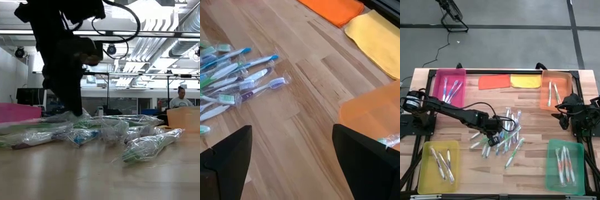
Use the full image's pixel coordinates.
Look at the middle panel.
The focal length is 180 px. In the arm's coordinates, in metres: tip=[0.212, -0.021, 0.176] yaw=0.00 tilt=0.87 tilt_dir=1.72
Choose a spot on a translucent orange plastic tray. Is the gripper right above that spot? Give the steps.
Translucent orange plastic tray: pixel (398, 120)
Spot straight below the gripper: (307, 171)
Error right in the picture ≈ 0.152 m
Error up in the picture ≈ 0.075 m
Picture right, in the arm's axes = (cos(yaw), sin(yaw)) = (cos(0.00), sin(0.00)) = (1.000, 0.000)
Picture up, in the arm's axes = (-sin(yaw), cos(yaw)) = (0.000, 1.000)
Move = error right × picture right + error up × picture up = 0.152 × (1.000, 0.000) + 0.075 × (0.000, 1.000) = (0.152, 0.075) m
Goal = tip + move = (0.212, -0.021) + (0.152, 0.075) = (0.364, 0.054) m
Distance to move = √(0.152² + 0.075²) = 0.169 m
Lined up (within 0.02 m)? 0.169 ≥ 0.02, so no
